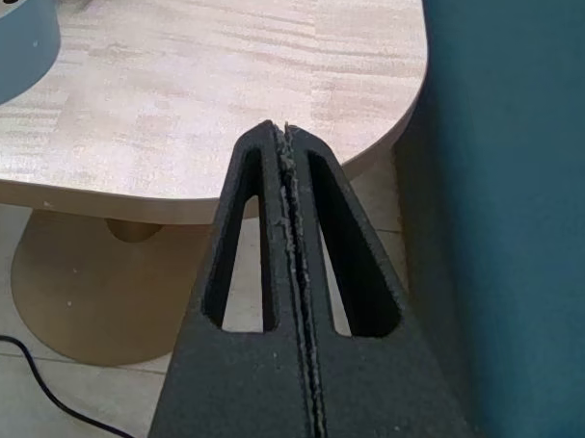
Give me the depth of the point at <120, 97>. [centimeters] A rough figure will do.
33 cm

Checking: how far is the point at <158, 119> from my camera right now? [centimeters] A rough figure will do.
32 cm

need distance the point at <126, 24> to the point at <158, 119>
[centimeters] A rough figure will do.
9 cm

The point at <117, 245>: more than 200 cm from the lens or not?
no

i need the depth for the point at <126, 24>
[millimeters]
369 mm

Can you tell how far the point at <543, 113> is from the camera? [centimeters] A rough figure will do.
84 cm

